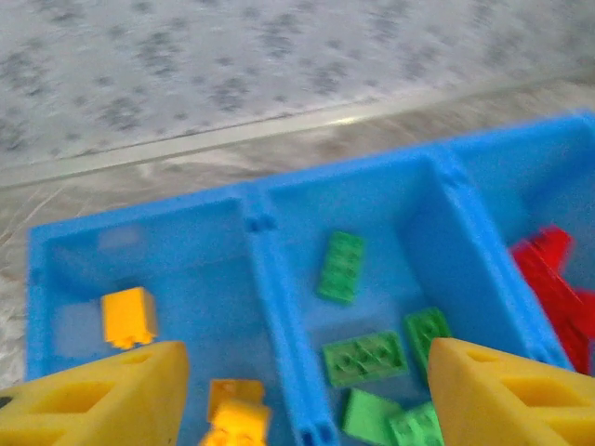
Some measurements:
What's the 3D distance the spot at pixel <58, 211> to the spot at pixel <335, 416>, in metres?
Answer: 0.333 metres.
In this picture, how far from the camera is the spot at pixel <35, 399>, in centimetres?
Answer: 6.3 centimetres.
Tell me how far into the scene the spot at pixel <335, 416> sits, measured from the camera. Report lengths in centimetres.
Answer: 29.3 centimetres.
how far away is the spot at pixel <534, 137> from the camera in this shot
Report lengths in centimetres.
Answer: 30.6 centimetres.
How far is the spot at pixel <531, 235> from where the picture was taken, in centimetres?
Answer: 38.1 centimetres.
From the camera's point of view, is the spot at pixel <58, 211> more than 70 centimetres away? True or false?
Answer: False.
